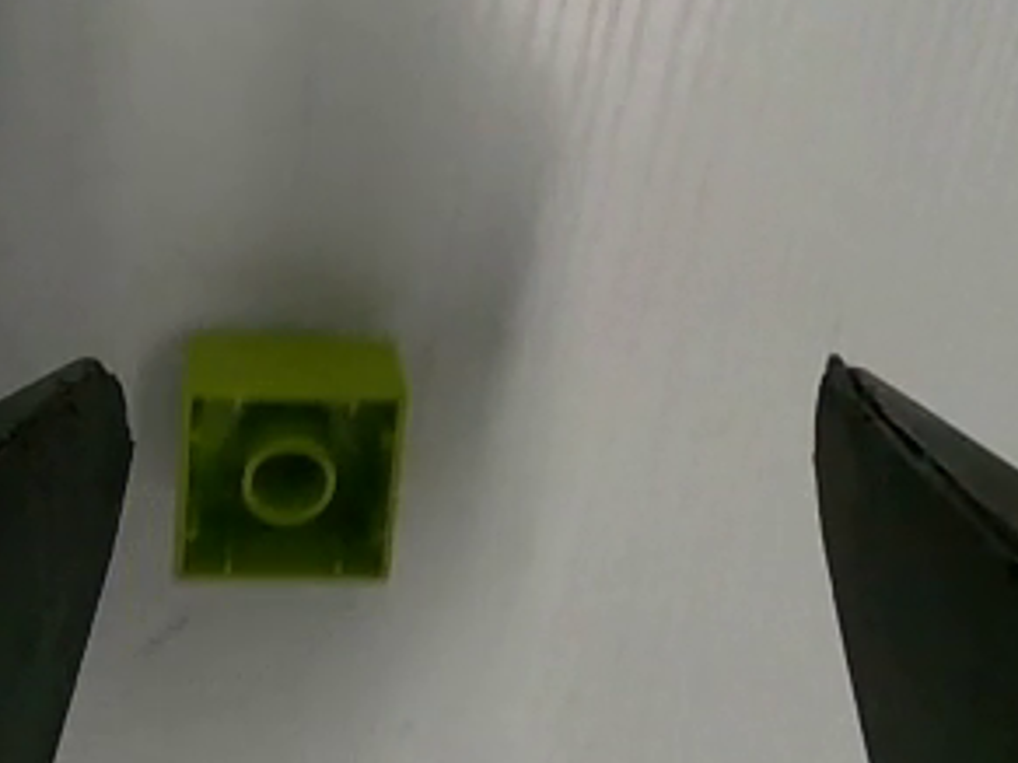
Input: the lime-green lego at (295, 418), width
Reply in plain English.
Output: The lime-green lego at (295, 418): about 1.3 inches.
